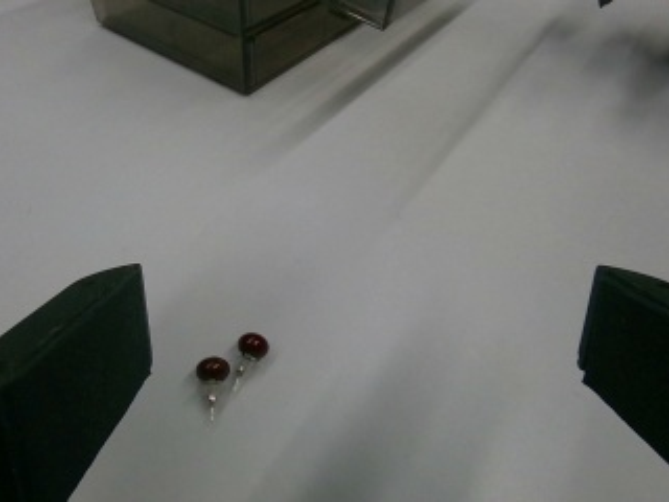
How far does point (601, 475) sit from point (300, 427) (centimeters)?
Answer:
10.6
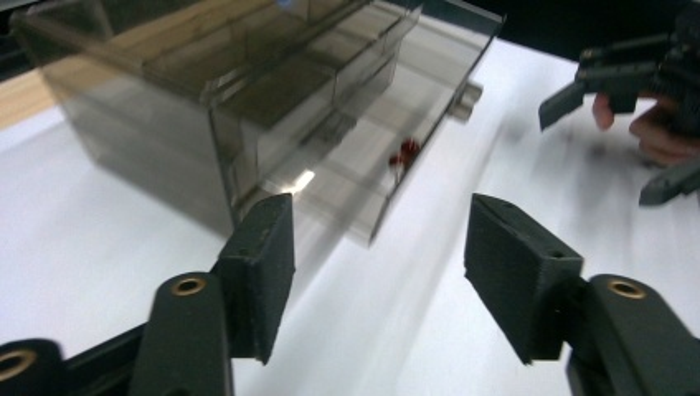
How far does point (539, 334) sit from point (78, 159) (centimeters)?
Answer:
30.1
